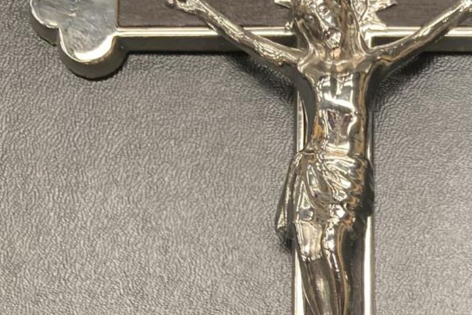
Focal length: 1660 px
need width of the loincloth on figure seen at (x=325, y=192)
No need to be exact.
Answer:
0.02 m
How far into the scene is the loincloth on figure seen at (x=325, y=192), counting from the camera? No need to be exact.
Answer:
0.33 m
